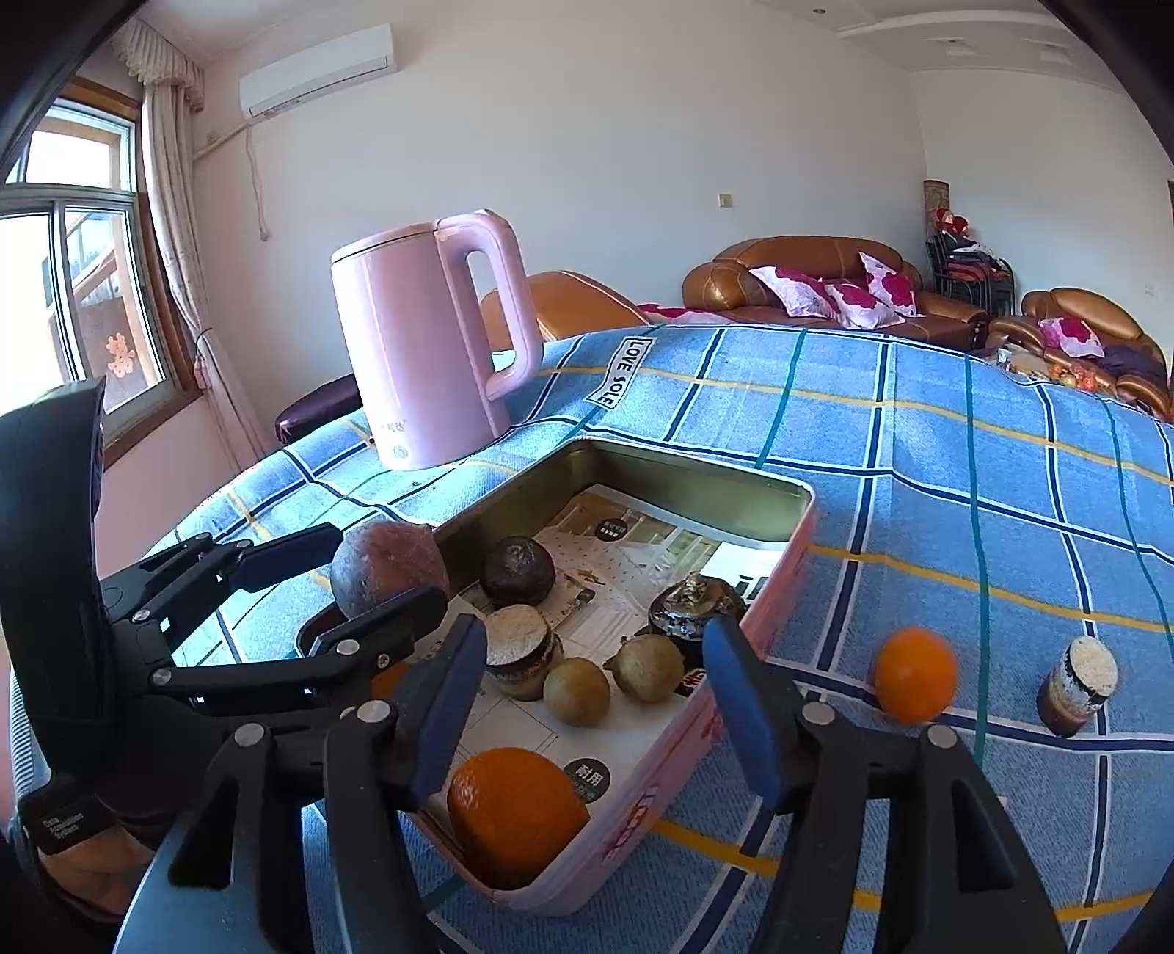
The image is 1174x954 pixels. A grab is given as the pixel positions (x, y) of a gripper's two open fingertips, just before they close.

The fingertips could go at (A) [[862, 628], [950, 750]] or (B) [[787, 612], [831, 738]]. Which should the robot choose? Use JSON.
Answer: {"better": "A", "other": "misses"}

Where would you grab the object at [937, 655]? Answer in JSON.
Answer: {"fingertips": [[883, 625], [939, 748]]}

